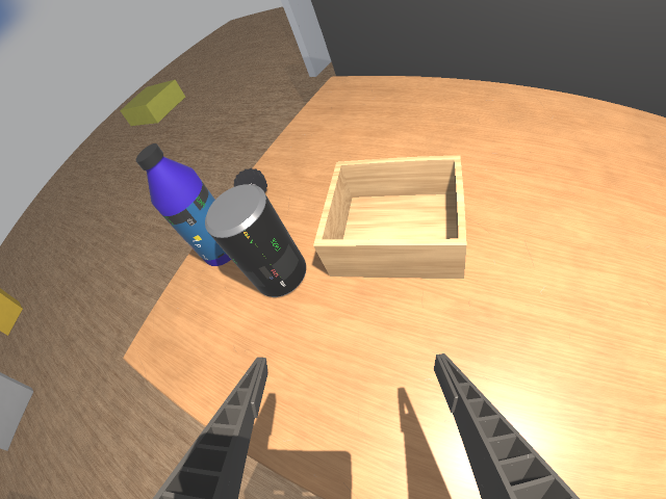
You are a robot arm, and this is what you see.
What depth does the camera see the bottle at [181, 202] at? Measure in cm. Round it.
36 cm

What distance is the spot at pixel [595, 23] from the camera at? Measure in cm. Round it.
36 cm

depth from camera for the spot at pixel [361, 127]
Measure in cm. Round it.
54 cm

